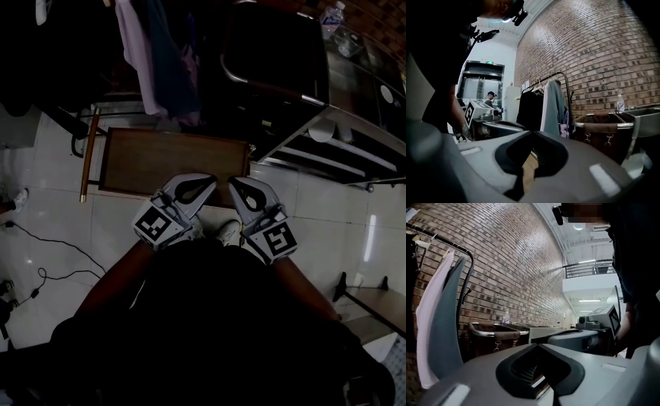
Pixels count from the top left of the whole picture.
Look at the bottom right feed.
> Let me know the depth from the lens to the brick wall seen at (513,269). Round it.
That's 97 cm.
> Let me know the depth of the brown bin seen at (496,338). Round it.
That's 30 cm.
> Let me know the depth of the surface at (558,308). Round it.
That's 246 cm.
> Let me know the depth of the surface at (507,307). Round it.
That's 87 cm.
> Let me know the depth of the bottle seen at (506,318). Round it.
That's 76 cm.
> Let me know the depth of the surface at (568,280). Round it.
That's 298 cm.
